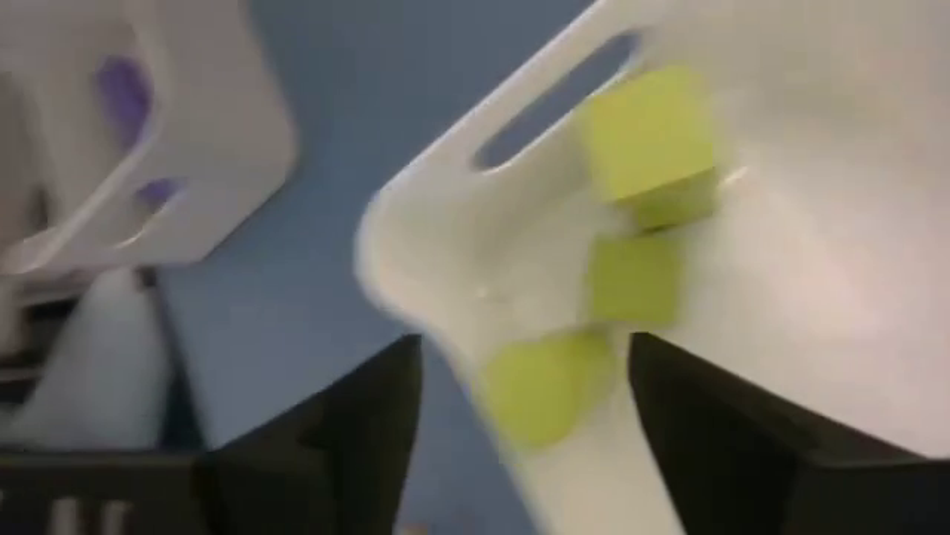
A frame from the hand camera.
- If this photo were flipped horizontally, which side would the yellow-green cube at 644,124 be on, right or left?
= left
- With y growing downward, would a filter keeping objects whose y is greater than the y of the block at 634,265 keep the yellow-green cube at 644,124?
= no
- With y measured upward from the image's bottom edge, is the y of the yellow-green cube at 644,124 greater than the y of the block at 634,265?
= yes
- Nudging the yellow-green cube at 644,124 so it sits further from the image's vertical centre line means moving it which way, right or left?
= right
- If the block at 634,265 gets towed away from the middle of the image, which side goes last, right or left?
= left
